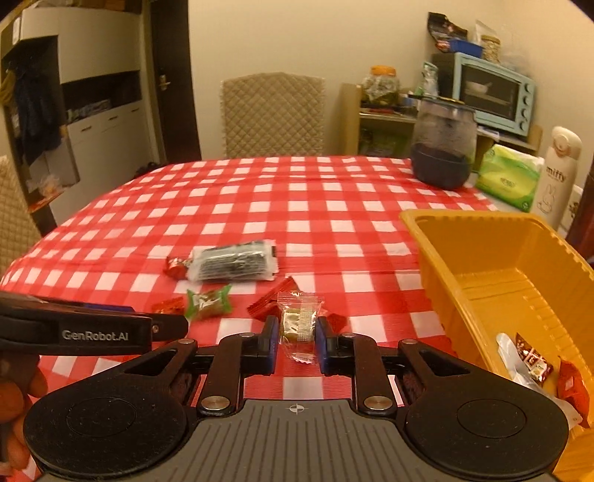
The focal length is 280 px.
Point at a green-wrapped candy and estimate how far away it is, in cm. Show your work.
Pixel: (208, 302)
Opposite edges: (206, 292), (209, 318)
Size in the image = sqrt((209 - 206)^2 + (318 - 292)^2) = 26 px
Real size ≈ 2.2 cm
Distance from the camera = focal length * real size / size in the image = 280 * 2.2 / 26 = 23.7 cm
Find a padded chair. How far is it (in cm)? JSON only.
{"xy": [273, 115], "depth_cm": 100.6}
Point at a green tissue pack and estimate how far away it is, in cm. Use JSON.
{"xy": [509, 176], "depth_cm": 40.3}
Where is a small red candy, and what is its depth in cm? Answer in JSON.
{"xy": [176, 267], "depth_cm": 25.4}
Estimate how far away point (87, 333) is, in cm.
9.6
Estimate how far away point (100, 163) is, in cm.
184.3
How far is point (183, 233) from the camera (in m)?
0.332
